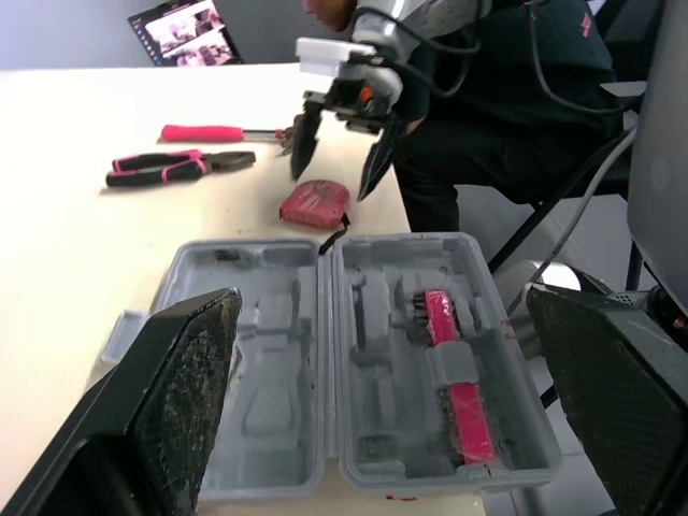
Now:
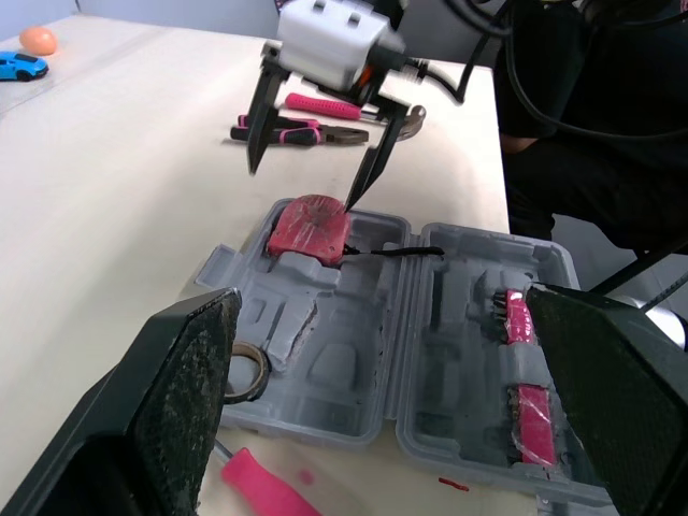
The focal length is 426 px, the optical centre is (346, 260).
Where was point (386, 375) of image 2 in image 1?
[321, 410]
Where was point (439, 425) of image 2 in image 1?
[382, 446]
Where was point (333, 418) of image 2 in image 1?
[276, 470]
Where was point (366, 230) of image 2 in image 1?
[278, 258]
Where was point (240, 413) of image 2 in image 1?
hidden
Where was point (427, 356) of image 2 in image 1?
[359, 377]
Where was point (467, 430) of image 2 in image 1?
[409, 444]
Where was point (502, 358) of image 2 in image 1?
[431, 362]
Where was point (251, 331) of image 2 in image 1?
hidden
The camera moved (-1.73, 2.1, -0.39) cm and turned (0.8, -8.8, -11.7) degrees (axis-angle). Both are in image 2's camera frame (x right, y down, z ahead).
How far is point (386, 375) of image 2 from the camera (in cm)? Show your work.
Match in image 1: (321, 410)
Lens distortion: small
Without the rotation = (321, 410) rotated by (-0.8, 8.8, 11.7) degrees = (355, 415)
Disparity in y = 415 − 375 = 40 px
Pixels from centre = 415 − 260 = 155 px
Depth = (focal length × move down − pixels from centre × move ahead) / disparity = (426 × 2.1 − 155 × (-0.39)) / 40 = (894.6 − (-60.45)) / 40 = 955.05 / 40 = 23.9 cm
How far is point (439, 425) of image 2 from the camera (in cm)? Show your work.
Match in image 1: (382, 446)
Lens distortion: small
Without the rotation = (382, 446) rotated by (-0.8, 8.8, 11.7) degrees = (409, 467)
Disparity in y = 467 − 425 = 42 px
Pixels from centre = 467 − 260 = 207 px
Depth = (focal length × move down − pixels from centre × move ahead) / disparity = (426 × 2.1 − 207 × (-0.39)) / 42 = (894.6 − (-80.73)) / 42 = 975.33 / 42 = 23.2 cm
